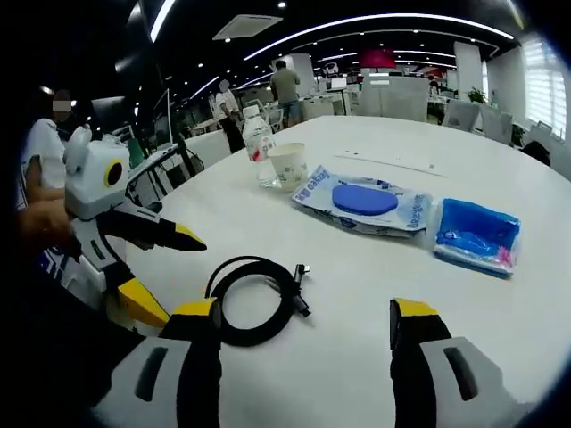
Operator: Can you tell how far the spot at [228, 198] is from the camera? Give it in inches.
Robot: 20.8 inches
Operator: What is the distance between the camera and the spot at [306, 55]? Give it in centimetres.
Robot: 418.2 centimetres
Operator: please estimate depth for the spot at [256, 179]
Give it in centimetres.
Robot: 61.1 centimetres
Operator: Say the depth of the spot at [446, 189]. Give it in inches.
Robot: 15.2 inches
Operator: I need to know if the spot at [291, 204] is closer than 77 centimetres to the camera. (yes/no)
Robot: yes
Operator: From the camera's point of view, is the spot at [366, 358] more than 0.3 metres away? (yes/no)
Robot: no
